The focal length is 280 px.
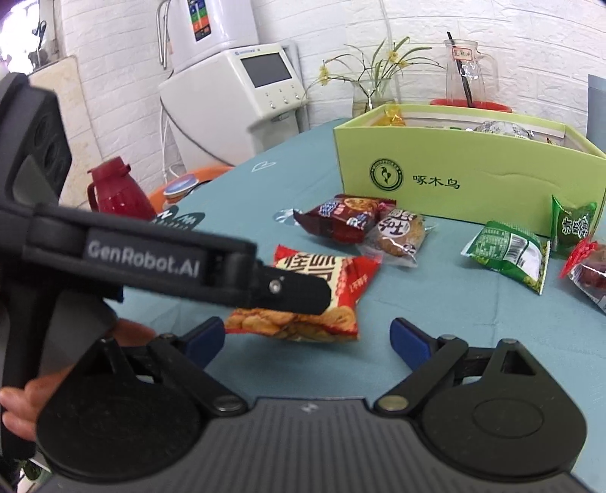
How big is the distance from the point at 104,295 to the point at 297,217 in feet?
0.614

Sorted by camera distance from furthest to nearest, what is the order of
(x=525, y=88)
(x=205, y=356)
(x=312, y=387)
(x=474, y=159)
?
(x=525, y=88) > (x=474, y=159) > (x=312, y=387) > (x=205, y=356)

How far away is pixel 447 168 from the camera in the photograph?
0.232 m

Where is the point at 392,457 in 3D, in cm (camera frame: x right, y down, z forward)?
(1.4, 3.7, 3.9)

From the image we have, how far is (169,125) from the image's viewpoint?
0.906 metres

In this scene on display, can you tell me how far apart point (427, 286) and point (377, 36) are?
0.705m

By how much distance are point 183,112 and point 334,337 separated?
919 millimetres

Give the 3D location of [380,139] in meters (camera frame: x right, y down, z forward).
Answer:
(0.066, -0.108, 0.251)

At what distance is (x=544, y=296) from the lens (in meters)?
0.159

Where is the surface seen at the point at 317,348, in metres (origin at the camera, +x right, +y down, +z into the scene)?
(0.003, 0.062, 0.176)

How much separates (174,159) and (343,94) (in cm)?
68.5

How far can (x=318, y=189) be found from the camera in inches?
14.80

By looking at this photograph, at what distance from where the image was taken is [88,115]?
65.1cm

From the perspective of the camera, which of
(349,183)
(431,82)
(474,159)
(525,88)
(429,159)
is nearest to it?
(474,159)

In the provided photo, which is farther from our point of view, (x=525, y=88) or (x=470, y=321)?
(x=525, y=88)

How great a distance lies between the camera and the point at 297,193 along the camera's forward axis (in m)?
0.376

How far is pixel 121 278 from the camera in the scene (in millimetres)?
63

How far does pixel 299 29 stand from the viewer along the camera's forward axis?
0.657 metres

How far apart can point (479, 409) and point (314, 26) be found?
907 millimetres

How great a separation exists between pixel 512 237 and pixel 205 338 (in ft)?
0.707

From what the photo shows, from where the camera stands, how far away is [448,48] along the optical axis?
44.1 cm

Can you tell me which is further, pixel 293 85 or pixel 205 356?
pixel 293 85

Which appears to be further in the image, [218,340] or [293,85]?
[293,85]
